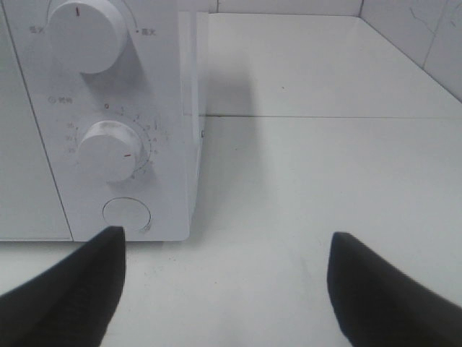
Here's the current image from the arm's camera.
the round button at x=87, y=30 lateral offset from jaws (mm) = 71 to the left
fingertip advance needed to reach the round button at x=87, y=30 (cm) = 9.5
